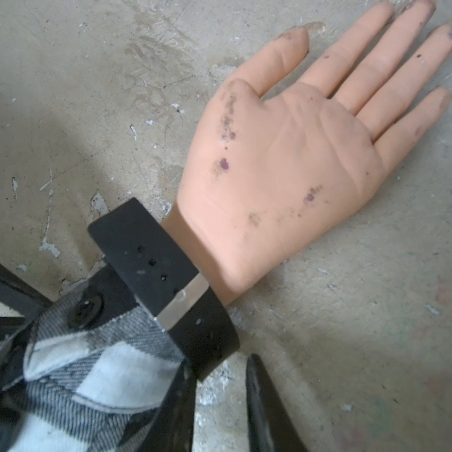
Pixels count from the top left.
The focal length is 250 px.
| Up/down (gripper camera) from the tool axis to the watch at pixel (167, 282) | up |
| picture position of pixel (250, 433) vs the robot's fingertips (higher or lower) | lower |
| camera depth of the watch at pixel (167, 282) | 0.085 m |
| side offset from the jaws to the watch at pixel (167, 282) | left: 0.018 m |
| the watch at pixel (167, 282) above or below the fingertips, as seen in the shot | above |
